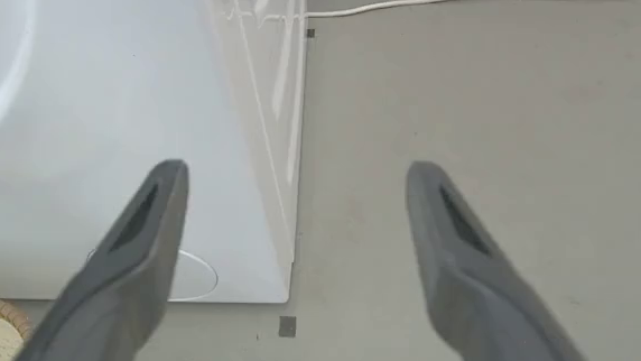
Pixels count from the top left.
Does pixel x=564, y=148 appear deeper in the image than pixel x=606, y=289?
Yes
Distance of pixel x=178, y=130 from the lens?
About 0.345m
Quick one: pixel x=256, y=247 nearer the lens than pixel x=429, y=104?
Yes
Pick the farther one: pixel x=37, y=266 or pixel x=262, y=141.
Pixel x=37, y=266
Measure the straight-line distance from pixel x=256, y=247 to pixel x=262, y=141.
About 0.091m
